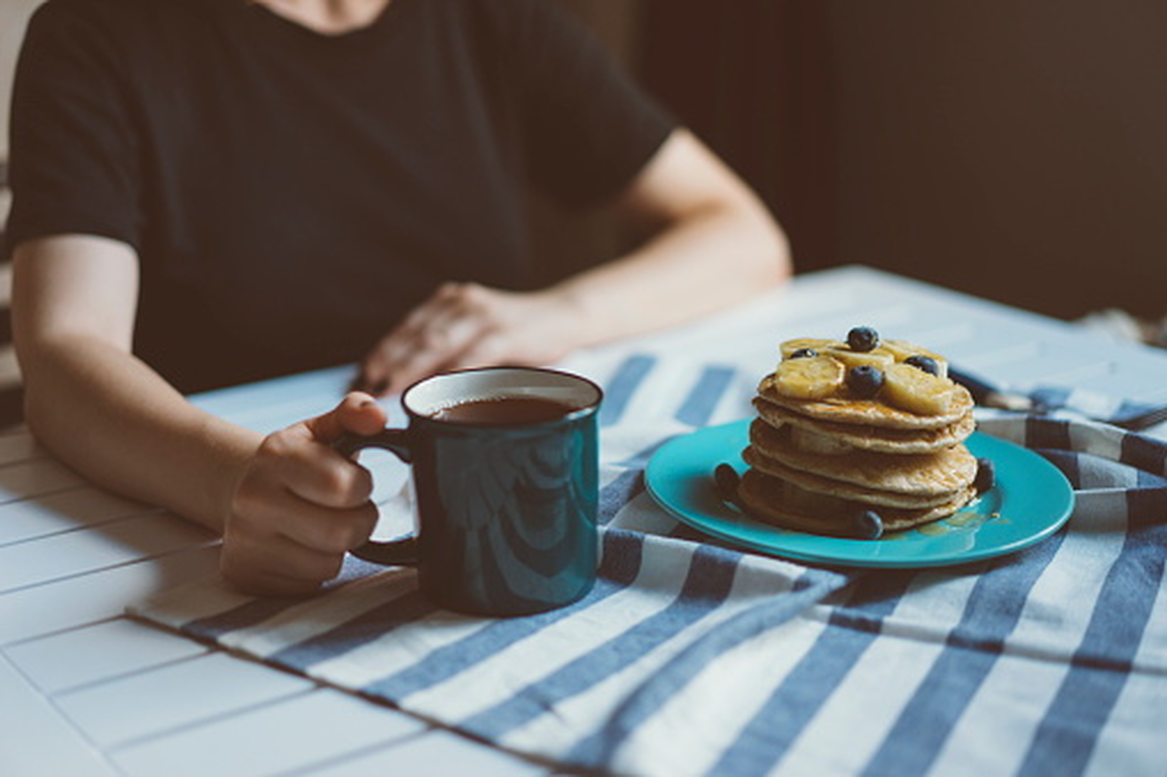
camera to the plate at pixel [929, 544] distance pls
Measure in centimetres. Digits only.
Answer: 79.9
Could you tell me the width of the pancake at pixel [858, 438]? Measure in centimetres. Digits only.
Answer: 10.8
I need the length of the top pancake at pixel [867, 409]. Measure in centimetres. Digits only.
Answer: 9.6
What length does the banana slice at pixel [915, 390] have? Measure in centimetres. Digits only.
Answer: 3.2
